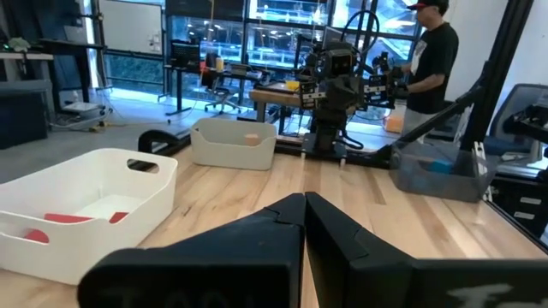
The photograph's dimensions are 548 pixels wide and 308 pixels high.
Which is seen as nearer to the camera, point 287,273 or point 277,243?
point 287,273

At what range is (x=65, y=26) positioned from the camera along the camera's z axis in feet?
11.45

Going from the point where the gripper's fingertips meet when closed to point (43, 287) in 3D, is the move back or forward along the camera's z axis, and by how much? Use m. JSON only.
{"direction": "forward", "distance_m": 0.174}

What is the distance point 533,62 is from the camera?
105.23 inches

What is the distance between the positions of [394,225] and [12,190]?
53.4cm

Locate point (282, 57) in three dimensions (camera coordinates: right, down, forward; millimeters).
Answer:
(84, -1356, 3781)

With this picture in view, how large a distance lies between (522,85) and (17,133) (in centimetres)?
477.1

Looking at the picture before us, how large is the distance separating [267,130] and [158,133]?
0.28 meters

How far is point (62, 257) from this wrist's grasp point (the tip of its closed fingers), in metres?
0.28

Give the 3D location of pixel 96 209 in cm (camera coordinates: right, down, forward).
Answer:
(-27.5, 7.9, 41.9)

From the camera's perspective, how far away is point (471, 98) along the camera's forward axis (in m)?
0.67

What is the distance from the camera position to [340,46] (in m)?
0.59

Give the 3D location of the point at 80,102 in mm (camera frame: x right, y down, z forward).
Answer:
(-2623, -732, 3664)

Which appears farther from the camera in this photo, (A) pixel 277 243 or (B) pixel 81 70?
(B) pixel 81 70

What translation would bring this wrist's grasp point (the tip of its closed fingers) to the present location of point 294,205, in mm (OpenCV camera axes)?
(-4, -3, -18)

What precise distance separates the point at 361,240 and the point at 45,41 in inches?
171.83

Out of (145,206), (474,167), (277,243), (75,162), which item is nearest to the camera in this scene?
(277,243)

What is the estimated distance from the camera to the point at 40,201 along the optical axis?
0.35 meters

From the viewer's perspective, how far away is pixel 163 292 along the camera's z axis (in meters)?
0.04

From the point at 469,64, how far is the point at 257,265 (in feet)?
14.04

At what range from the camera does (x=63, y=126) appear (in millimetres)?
3091

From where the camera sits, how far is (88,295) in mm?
37

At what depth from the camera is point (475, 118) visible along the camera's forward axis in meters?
0.68

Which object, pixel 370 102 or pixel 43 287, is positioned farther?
pixel 370 102

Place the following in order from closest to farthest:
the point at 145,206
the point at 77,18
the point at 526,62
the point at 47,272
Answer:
1. the point at 47,272
2. the point at 145,206
3. the point at 526,62
4. the point at 77,18

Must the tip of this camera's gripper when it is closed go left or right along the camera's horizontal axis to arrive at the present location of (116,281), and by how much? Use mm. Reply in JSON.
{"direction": "left", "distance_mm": 31}

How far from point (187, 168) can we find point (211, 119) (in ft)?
0.64
